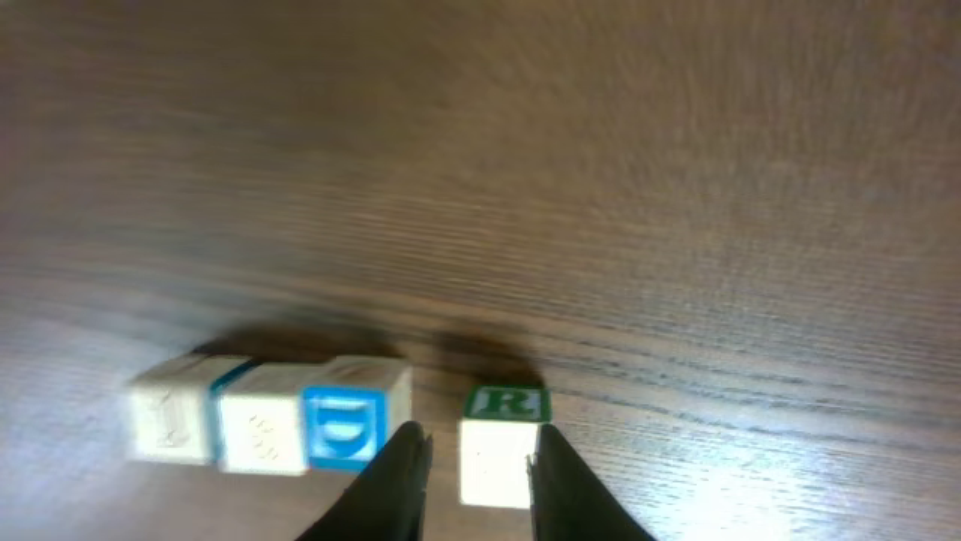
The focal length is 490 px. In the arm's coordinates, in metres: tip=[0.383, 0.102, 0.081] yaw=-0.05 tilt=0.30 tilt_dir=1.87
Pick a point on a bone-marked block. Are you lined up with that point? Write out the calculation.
Bone-marked block: pixel (508, 411)
Spot straight below the gripper: (502, 329)
Gap right in the image ≈ 0.004 m
Gap up in the image ≈ -0.022 m
Image right, in the arm's axes = (cos(yaw), sin(yaw)) = (cos(-0.05), sin(-0.05)) = (0.999, -0.050)
Image up, in the arm's axes = (-sin(yaw), cos(yaw)) = (0.050, 0.999)
Move = gap right · image right + gap up · image up = 0.004 · (0.999, -0.050) + (-0.022) · (0.050, 0.999) = (0.003, -0.022) m
New position = tip + move = (0.383, 0.102) + (0.003, -0.022) = (0.386, 0.080) m
Distance to move = √(0.003² + (-0.022)²) = 0.022 m
Lined up (within 0.02 m)? 0.022 ≥ 0.02, so no
